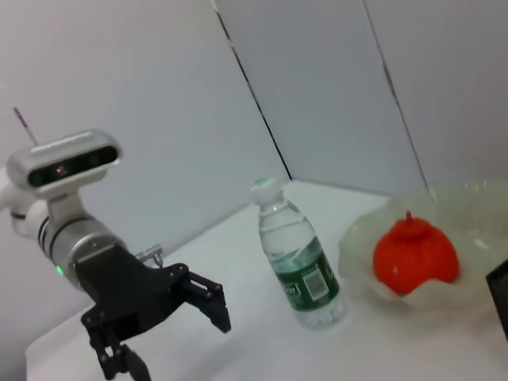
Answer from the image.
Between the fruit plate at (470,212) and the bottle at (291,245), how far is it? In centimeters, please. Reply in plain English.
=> Close to 22.9 cm.
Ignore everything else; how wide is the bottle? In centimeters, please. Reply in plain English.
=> My estimate is 5.7 cm.
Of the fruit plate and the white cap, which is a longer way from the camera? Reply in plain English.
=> the fruit plate
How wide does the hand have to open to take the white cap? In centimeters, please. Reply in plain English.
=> Maybe 3.2 cm.
